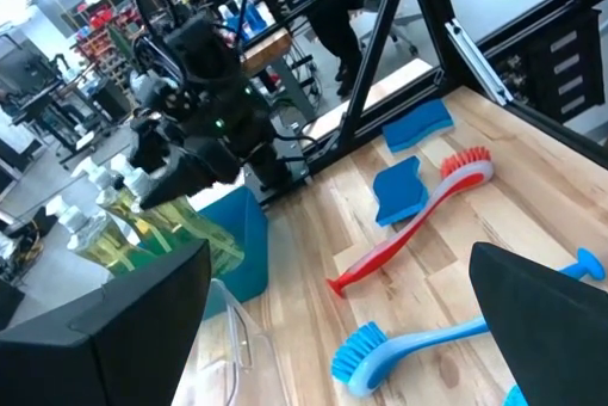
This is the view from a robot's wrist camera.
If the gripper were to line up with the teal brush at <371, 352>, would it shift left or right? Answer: right
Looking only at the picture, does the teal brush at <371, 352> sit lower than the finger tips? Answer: yes
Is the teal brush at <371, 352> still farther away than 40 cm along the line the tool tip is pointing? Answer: no
